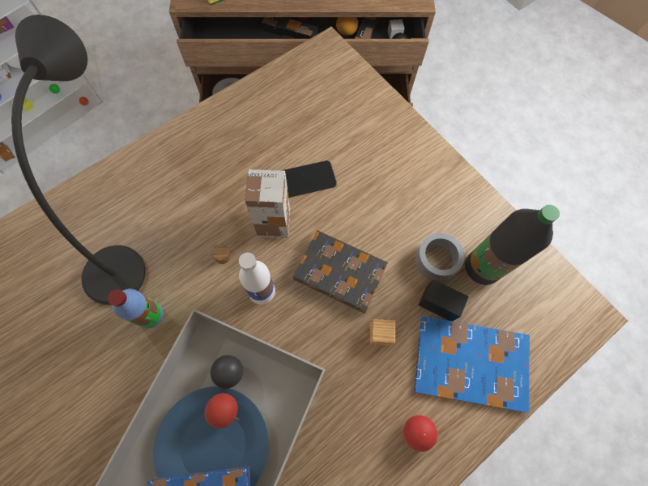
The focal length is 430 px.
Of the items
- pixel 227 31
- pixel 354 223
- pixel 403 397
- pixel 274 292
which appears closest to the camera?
pixel 403 397

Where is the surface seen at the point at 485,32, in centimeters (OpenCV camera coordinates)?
(82.3, -107.1, 219.3)

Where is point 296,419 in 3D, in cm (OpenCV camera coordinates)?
(-5.8, 36.5, 89.2)

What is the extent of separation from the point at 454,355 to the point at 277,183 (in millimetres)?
528

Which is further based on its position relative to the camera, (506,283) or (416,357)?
(506,283)

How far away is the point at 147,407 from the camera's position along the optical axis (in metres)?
0.862

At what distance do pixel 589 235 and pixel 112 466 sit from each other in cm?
187.2

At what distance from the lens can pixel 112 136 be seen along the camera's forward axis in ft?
6.355

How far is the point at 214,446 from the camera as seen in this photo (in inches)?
34.16

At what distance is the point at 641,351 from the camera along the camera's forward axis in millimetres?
1648

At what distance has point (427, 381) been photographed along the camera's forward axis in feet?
2.999

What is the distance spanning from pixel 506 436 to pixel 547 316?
282mm

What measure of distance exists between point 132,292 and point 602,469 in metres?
1.653

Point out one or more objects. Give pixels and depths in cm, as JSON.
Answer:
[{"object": "box", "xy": [268, 202], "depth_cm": 85.5}, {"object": "book", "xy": [340, 271], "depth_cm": 97.5}, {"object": "bottle", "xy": [135, 308], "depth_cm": 83.7}]

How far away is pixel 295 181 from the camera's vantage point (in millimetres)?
1080

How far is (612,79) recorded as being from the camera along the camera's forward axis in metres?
2.103

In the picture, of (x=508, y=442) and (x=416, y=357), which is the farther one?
(x=508, y=442)

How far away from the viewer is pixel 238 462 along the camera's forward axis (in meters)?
0.858
